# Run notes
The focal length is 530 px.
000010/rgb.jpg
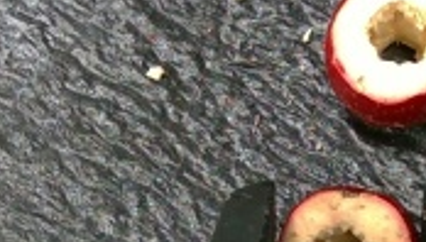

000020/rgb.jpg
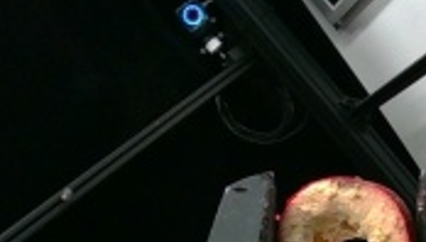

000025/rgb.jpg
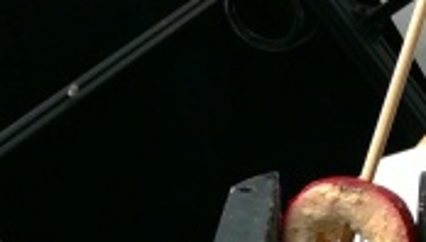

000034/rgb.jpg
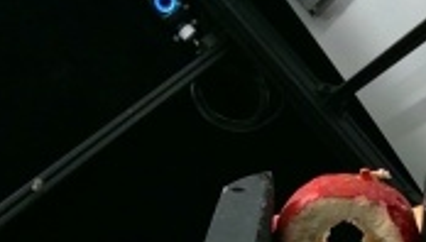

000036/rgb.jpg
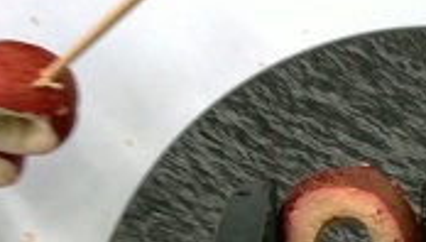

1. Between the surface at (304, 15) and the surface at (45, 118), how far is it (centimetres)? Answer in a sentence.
The distance from the surface at (45, 118) to the surface at (304, 15) is 13.1 cm.
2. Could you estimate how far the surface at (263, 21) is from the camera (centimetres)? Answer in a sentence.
The z-distance from the camera to the surface at (263, 21) is 25.0 cm.
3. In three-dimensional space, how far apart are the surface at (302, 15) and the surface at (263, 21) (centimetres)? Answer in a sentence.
Between the surface at (302, 15) and the surface at (263, 21), the distance is 1.9 cm.
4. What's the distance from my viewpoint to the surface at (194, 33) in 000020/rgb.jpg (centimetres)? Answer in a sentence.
The range from the camera to the surface at (194, 33) in 000020/rgb.jpg is 157.0 cm.
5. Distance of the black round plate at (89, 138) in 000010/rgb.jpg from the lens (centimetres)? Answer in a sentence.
The distance between the lens and the black round plate at (89, 138) in 000010/rgb.jpg is 14.2 cm.
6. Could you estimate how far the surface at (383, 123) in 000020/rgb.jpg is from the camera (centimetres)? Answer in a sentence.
Measured from the camera, the surface at (383, 123) in 000020/rgb.jpg is 149.9 cm away.
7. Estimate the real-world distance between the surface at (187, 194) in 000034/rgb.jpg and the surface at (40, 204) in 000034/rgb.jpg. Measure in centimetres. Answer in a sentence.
The estimated distance from the surface at (40, 204) in 000034/rgb.jpg to the surface at (187, 194) in 000034/rgb.jpg is 35.2 cm.
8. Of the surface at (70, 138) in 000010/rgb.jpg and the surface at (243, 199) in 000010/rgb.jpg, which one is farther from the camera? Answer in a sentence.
For the surface at (243, 199) in 000010/rgb.jpg versus the surface at (70, 138) in 000010/rgb.jpg, the deeper object is the surface at (70, 138) in 000010/rgb.jpg.
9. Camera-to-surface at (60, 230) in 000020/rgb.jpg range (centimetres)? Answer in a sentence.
The depth of the surface at (60, 230) in 000020/rgb.jpg is 125.9 cm.
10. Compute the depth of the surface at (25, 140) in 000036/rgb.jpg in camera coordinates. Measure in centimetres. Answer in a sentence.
The image puts the surface at (25, 140) in 000036/rgb.jpg at a depth of 16.0 cm.
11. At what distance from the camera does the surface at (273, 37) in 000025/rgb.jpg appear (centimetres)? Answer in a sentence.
Relative to the camera, the surface at (273, 37) in 000025/rgb.jpg sits at a depth of 153.8 cm.
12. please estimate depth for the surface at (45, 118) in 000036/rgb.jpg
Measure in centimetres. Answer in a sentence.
The surface at (45, 118) in 000036/rgb.jpg sits 15.2 cm from the camera.
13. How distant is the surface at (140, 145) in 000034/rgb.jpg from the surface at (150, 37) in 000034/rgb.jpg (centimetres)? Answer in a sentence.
The surface at (140, 145) in 000034/rgb.jpg lies at a distance from the surface at (150, 37) in 000034/rgb.jpg of about 29.9 cm.
